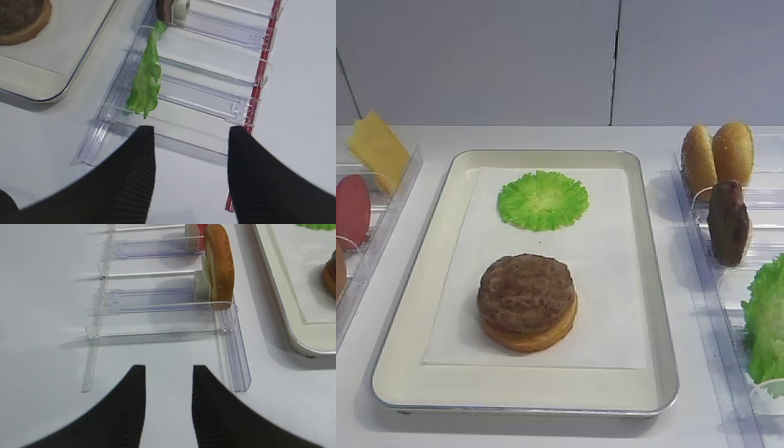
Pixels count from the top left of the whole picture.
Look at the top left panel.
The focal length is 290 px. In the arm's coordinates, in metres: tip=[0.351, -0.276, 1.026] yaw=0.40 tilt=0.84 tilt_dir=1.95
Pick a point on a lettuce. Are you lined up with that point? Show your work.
Lettuce: at (145, 80)
Where the gripper would land if lowered straight down: (186, 193)
Offset right in the picture ≈ -0.045 m
Offset up in the picture ≈ 0.102 m
Picture right, in the arm's axes = (cos(yaw), sin(yaw)) = (cos(0.40), sin(0.40)) = (0.921, 0.389)
Picture up, in the arm's axes = (-sin(yaw), cos(yaw)) = (-0.389, 0.921)
Move = offset right * picture right + offset up * picture up = -0.045 * (0.921, 0.389) + 0.102 * (-0.389, 0.921) = (-0.081, 0.076) m
Target = tip + move = (0.351, -0.276) + (-0.081, 0.076) = (0.270, -0.200) m
Distance to move = sqrt((-0.081)^2 + 0.076^2) = 0.111 m
Lined up (within 0.02 m)? 0.111 >= 0.02, so no
